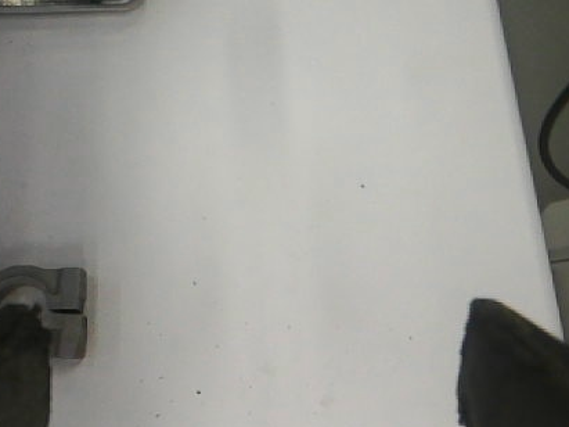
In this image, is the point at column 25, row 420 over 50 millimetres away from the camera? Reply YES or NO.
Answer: YES.
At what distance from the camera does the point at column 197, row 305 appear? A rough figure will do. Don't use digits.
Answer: Three hundred nine millimetres.
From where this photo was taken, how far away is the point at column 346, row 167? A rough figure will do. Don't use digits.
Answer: Three hundred thirty-one millimetres.
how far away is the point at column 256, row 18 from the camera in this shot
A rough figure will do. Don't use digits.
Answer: Three hundred fifty millimetres.
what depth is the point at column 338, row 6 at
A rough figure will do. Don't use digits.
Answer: Three hundred fifty-five millimetres.
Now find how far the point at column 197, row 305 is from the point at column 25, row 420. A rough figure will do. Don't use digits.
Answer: Two hundred eight millimetres.
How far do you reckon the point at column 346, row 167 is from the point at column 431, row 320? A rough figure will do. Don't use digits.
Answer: Eighty-one millimetres.
